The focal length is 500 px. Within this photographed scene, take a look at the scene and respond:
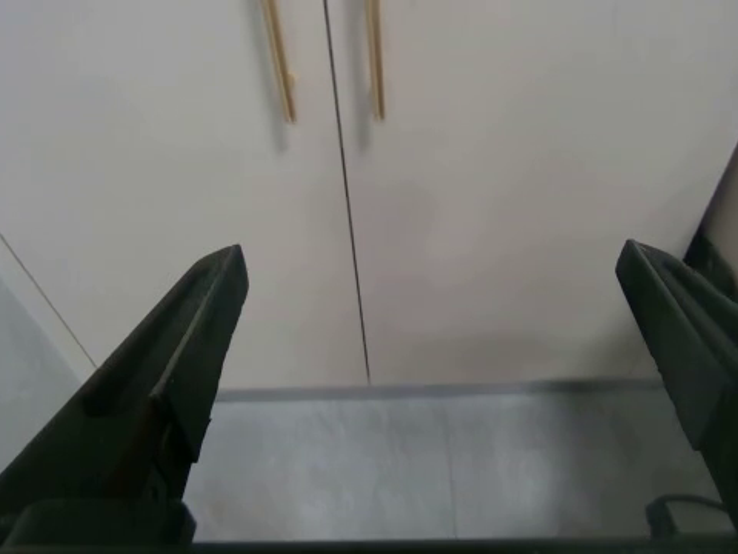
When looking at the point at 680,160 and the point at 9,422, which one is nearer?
the point at 680,160

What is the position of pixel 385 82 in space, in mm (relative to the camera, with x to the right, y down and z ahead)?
(15, -179, 464)

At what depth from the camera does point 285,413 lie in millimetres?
877

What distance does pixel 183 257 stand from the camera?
0.606 m

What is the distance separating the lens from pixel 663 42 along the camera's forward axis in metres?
0.434

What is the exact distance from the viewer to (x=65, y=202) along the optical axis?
1.817 ft

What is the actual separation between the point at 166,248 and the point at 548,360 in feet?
1.795

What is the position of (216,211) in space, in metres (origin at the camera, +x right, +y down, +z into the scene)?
(-0.167, -0.072, 0.563)

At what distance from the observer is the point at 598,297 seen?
0.649 metres

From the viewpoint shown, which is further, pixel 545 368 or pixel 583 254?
pixel 545 368

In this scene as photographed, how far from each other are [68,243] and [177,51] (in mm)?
277

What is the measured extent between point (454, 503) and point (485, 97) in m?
0.572

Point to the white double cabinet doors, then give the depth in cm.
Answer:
(525,183), 53.6 cm

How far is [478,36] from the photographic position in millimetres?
434

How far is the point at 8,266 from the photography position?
614 millimetres

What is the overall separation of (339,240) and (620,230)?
332mm

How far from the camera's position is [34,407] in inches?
26.76

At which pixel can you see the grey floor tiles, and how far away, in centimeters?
(415,460), 79.5 centimeters

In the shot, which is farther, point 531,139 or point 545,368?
point 545,368
